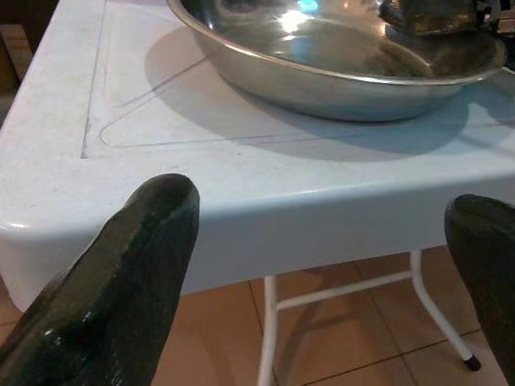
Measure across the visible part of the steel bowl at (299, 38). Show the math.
Physical size ~ 13.7 cm
Edge pixels: (183, 21), (498, 69)
Size in pixels = sqrt((498 - 183)**2 + (69 - 21)**2) = 319 px
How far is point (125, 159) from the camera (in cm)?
13.9
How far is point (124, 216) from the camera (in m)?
0.074
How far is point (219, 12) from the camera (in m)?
0.227
